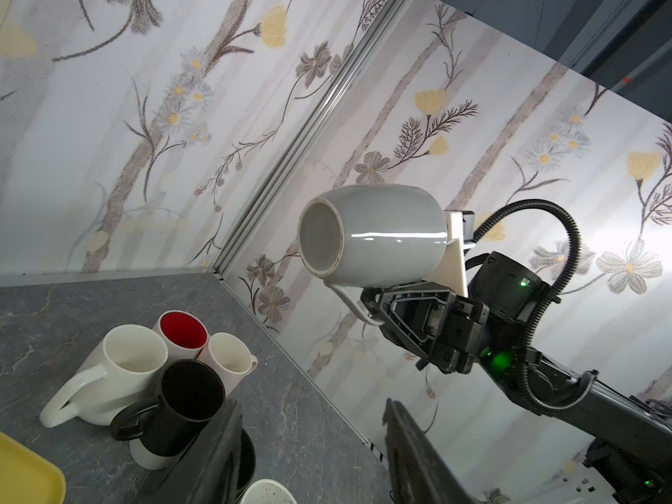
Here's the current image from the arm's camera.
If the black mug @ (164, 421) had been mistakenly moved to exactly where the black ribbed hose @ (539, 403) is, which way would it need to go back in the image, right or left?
Left.
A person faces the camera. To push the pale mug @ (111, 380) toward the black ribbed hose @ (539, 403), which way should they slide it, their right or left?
Left.
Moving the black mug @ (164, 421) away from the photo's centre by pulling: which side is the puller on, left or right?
Left.
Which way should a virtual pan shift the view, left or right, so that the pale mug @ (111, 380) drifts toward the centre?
Left.
